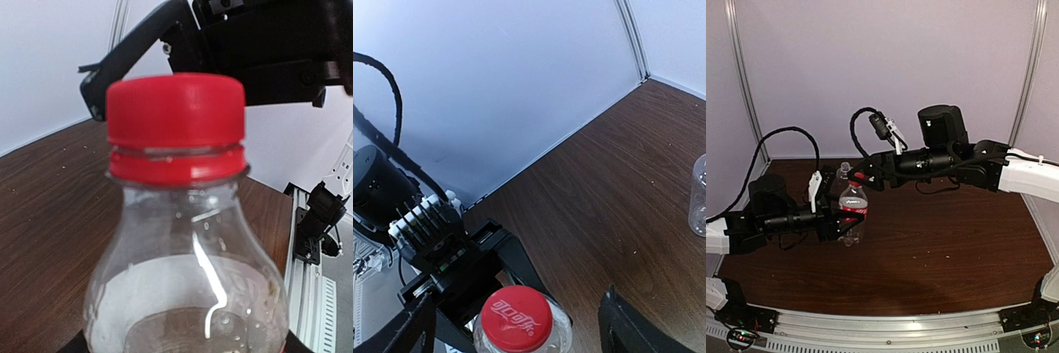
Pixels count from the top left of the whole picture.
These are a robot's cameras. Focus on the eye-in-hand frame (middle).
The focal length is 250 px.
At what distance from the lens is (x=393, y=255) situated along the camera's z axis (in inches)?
26.61

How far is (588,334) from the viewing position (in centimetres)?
33.9

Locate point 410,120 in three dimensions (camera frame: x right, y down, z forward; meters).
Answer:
(-0.277, -0.131, 0.529)

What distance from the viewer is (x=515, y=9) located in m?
0.492

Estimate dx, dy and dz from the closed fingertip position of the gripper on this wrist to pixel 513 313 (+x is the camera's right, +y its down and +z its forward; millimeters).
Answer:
(-1, 0, -4)

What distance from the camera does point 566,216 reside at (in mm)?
512

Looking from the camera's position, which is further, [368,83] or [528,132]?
[528,132]

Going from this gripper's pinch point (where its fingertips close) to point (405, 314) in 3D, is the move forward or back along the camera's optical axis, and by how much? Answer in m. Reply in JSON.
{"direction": "back", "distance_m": 0.023}

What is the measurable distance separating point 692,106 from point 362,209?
691mm

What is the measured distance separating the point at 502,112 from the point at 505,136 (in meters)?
0.066

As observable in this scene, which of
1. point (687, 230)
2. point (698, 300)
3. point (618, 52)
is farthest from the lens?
point (618, 52)

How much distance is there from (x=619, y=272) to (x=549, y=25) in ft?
1.868

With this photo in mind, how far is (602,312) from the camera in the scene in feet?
0.299

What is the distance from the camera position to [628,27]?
1.986ft

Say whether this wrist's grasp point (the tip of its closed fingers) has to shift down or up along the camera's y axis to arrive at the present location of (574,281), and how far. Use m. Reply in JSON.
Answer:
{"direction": "down", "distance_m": 0.131}

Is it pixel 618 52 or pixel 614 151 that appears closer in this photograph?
pixel 614 151

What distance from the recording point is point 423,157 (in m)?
0.587

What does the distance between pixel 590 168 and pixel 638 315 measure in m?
0.508

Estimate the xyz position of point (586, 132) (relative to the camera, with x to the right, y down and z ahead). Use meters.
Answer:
(0.153, -0.116, 0.651)

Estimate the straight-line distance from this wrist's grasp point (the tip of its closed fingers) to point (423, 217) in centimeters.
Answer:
6.3

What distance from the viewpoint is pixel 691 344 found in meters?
0.253

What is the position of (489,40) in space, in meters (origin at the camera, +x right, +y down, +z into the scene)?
(-0.087, -0.312, 0.510)

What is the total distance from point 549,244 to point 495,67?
415 millimetres

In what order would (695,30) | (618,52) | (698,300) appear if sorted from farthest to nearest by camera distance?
1. (618,52)
2. (695,30)
3. (698,300)

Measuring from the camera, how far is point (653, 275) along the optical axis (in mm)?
352

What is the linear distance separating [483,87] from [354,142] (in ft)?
1.119

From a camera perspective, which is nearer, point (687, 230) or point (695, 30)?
point (687, 230)
